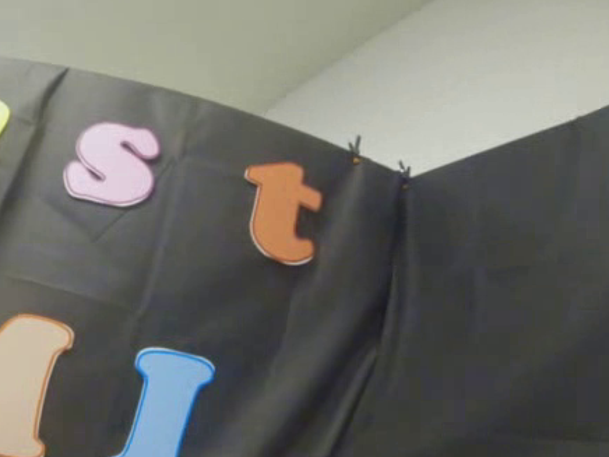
<question>Compare the depth of the spot at pixel [133, 182] and the spot at pixel [395, 139]. Which is farther? Tell me briefly.</question>
<answer>Farther: the spot at pixel [395, 139]</answer>
<question>How far does the camera sit from the spot at pixel [31, 180] (centimetres)? No need to be exact. Tell me briefly.</question>
<answer>76 cm or so.</answer>
<question>Guess how far the spot at pixel [321, 83] is from the lens. (in centimetres) No need to be exact. Tell me briefly.</question>
<answer>Maybe 211 cm.</answer>
<question>distance camera the spot at pixel [126, 84]
(in centimetres) No need to be exact. Tell me briefly.</question>
<answer>97 cm from the camera.</answer>
<question>Based on this photo, what's the distance between the spot at pixel [321, 83] and the spot at pixel [430, 287] (centimetres)? No need to be exact. Tell me briefly.</question>
<answer>147 cm</answer>
<question>Work out how far the spot at pixel [430, 287] is from the camera's viewpoint. (in centimetres) No need to be exact. Tell me briefly.</question>
<answer>The camera is 96 cm from the spot at pixel [430, 287].</answer>
